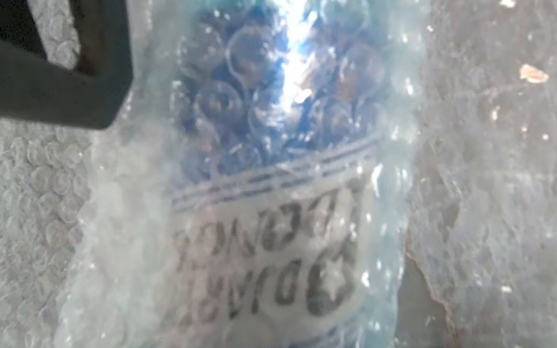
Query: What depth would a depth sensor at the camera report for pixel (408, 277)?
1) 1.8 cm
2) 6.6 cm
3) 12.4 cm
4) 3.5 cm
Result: 3)
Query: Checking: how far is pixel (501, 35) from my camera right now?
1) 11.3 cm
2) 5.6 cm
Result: 1)
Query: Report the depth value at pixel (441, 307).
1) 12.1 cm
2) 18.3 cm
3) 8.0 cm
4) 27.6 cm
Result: 1)
